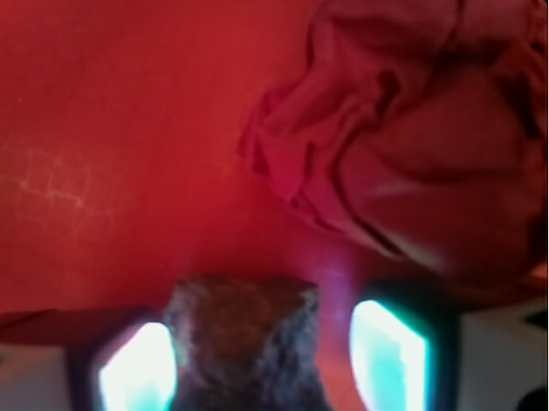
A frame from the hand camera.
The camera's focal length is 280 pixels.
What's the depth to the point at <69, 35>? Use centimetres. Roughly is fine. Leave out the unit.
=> 6
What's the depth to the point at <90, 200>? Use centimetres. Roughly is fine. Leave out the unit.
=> 6
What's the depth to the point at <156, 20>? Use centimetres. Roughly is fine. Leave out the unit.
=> 6
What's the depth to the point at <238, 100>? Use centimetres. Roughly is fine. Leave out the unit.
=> 6
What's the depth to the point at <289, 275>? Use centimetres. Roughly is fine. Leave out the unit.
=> 6
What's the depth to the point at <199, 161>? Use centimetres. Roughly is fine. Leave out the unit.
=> 6
